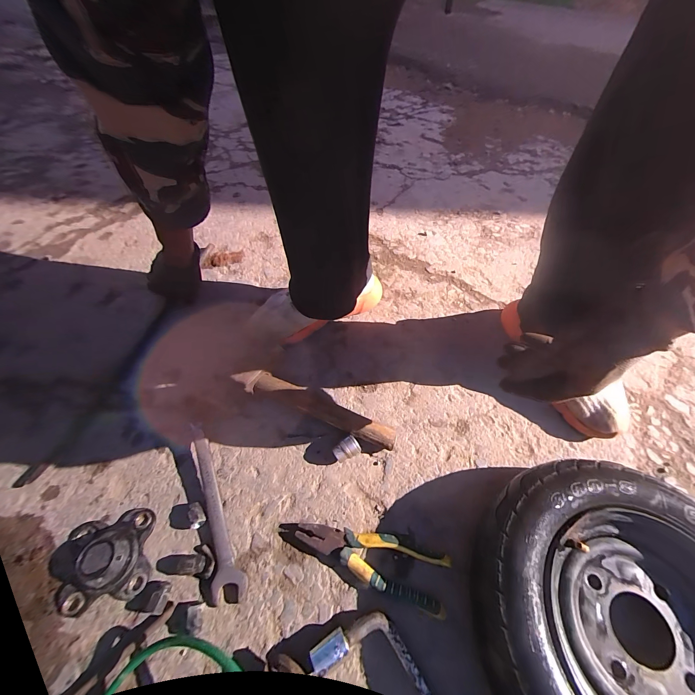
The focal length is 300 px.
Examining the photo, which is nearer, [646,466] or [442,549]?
[442,549]

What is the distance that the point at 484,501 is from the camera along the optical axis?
1.391ft

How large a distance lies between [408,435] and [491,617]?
0.740 ft

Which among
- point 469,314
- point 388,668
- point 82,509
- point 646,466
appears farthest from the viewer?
point 469,314

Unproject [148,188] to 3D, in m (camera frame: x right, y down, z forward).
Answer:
(-0.242, -0.193, 0.371)

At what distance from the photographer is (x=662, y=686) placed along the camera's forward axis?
0.971 ft

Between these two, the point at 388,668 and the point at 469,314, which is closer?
the point at 388,668

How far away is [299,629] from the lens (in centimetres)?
34.9

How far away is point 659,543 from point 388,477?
320 millimetres

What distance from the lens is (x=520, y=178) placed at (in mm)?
996

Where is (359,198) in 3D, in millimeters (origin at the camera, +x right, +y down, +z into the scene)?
(16, -196, 402)

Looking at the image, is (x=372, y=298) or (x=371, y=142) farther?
(x=372, y=298)

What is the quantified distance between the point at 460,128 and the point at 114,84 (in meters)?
1.345

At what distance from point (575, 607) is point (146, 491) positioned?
1.792 ft

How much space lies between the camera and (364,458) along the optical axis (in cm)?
46.2

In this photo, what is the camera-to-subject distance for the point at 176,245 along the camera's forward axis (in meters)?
0.484

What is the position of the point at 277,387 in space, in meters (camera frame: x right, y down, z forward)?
(-0.113, 0.065, 0.493)

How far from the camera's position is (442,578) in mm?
369

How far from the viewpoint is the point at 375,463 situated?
459mm

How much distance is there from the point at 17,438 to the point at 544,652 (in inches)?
28.37

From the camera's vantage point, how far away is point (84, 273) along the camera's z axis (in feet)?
2.269

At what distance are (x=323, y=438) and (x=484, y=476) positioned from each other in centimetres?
24.5

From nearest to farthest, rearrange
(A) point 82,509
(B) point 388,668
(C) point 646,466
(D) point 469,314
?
(B) point 388,668
(A) point 82,509
(C) point 646,466
(D) point 469,314
